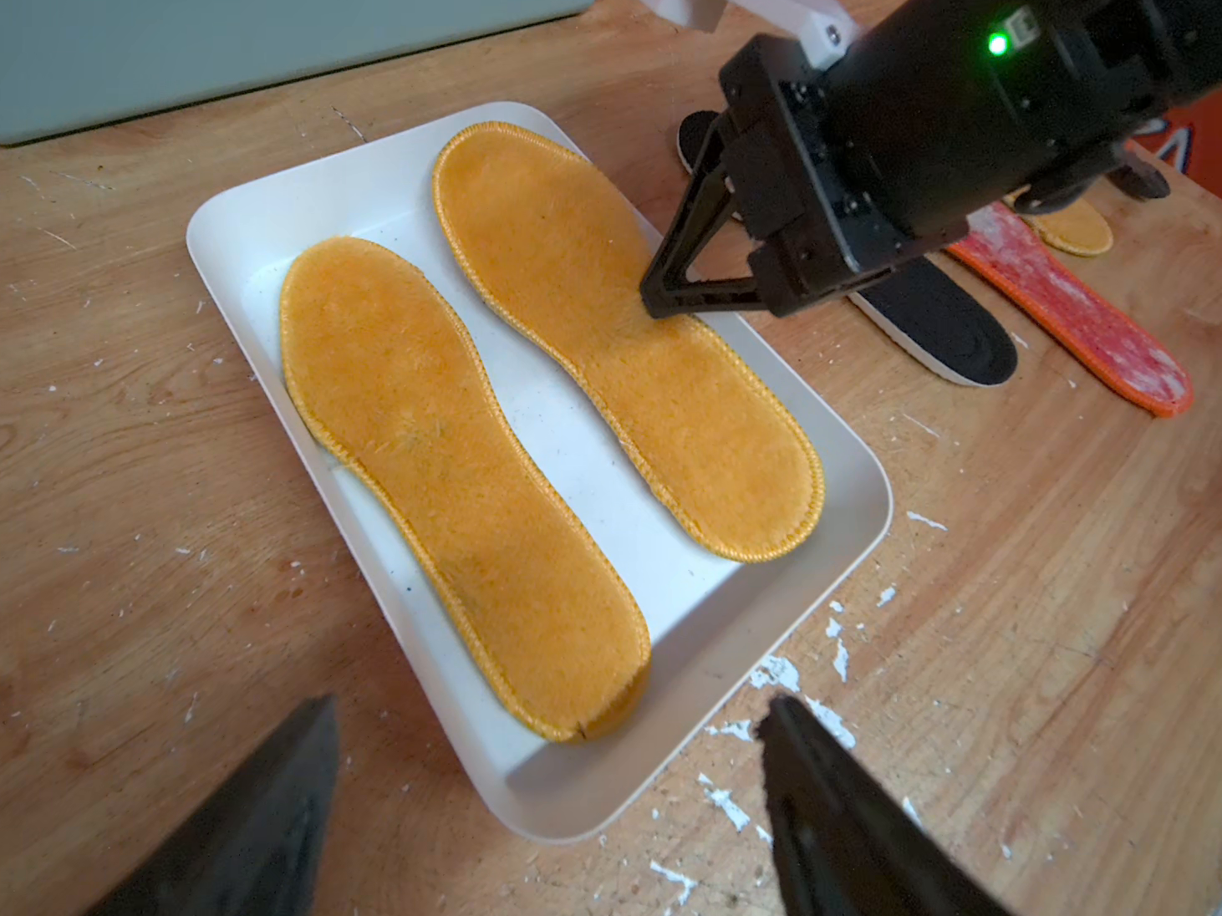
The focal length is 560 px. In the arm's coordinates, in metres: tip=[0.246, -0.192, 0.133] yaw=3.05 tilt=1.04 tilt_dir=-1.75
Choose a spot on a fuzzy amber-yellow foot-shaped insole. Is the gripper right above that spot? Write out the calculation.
Fuzzy amber-yellow foot-shaped insole: at (542, 230)
Spot straight below the gripper: (495, 754)
Offset right in the image ≈ 0.014 m
Offset up in the image ≈ 0.213 m
Image right, in the arm's axes = (cos(yaw), sin(yaw)) = (cos(3.05), sin(3.05)) = (-0.996, 0.091)
Image up, in the arm's axes = (-sin(yaw), cos(yaw)) = (-0.091, -0.996)
Move = offset right × image right + offset up × image up = 0.014 × (-0.996, 0.091) + 0.213 × (-0.091, -0.996) = (-0.033, -0.211) m
Target = tip + move = (0.246, -0.192) + (-0.033, -0.211) = (0.213, -0.403) m
Distance to move = √((-0.033)² + (-0.211)²) = 0.214 m
Lined up (within 0.02 m)? 0.214 ≥ 0.02, so no
